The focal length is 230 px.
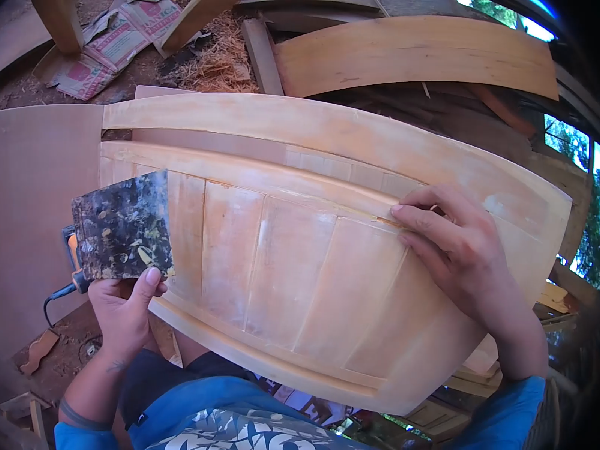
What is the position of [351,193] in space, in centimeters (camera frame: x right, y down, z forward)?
(4.8, -2.9, 20.7)

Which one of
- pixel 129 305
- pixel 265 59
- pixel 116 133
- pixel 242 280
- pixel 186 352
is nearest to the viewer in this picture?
pixel 129 305

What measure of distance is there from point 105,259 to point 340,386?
1.157 feet

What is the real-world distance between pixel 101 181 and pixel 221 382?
0.468 metres

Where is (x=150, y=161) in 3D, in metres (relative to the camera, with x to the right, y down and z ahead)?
(-0.205, -0.092, 0.264)

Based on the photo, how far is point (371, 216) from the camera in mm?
209

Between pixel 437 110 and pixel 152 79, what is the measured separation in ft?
4.120

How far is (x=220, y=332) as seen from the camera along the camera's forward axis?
31.9 centimetres

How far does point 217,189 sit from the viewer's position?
0.796 ft

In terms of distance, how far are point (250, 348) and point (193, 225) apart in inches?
7.91

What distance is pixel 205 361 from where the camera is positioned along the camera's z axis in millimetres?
444

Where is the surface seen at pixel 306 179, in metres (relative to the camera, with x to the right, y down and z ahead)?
(0.007, -0.042, 0.212)

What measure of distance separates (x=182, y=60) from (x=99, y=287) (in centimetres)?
92.0

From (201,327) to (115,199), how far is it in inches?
10.24

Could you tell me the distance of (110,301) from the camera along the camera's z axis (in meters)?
0.153

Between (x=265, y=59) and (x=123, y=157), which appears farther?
(x=265, y=59)

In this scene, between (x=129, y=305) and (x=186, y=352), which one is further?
(x=186, y=352)

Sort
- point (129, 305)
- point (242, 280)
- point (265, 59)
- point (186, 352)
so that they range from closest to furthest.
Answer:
point (129, 305) < point (242, 280) < point (186, 352) < point (265, 59)

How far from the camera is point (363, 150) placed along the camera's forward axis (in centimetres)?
19.4

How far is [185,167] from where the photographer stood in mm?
248

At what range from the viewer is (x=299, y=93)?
1.024 m

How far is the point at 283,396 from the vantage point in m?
0.720

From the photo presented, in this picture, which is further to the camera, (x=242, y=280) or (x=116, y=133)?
(x=116, y=133)
